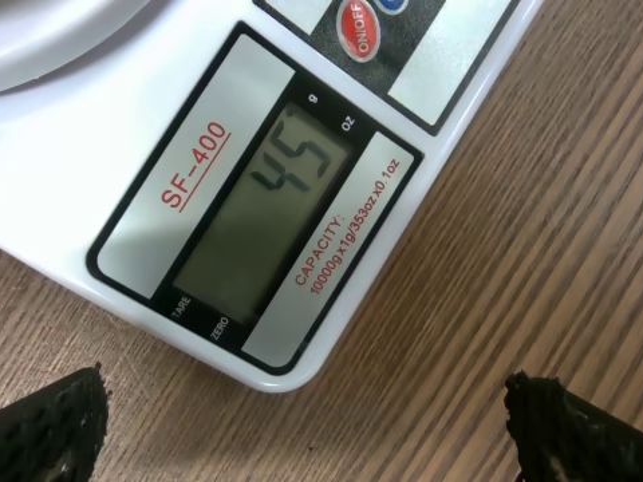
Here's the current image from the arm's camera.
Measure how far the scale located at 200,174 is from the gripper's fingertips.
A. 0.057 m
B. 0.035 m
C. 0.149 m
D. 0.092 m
A. 0.057 m
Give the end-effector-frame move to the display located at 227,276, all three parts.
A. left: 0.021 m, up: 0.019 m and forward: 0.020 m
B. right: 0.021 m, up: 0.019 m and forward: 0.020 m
A. left: 0.021 m, up: 0.019 m and forward: 0.020 m
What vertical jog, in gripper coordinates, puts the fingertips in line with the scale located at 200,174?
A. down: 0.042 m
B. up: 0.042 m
B. up: 0.042 m
